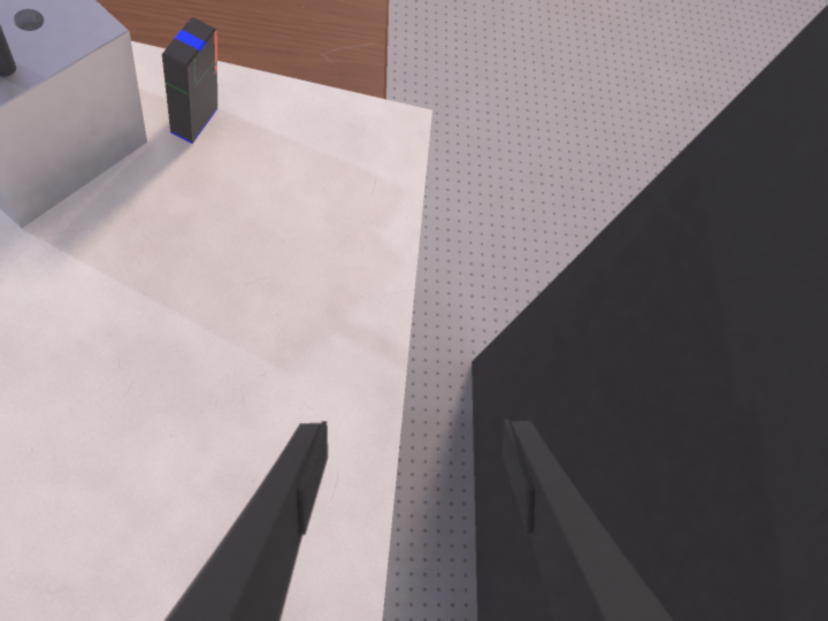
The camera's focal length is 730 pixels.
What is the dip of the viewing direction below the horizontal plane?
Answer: 64 deg
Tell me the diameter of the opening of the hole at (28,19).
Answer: 10 mm
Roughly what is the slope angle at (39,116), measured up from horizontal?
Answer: 90 deg
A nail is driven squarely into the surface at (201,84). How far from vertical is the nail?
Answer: 90 deg
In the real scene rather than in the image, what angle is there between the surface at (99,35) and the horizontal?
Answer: 0 deg
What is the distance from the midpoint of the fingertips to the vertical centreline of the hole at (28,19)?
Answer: 212 mm
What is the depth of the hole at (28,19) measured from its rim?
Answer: 7 mm
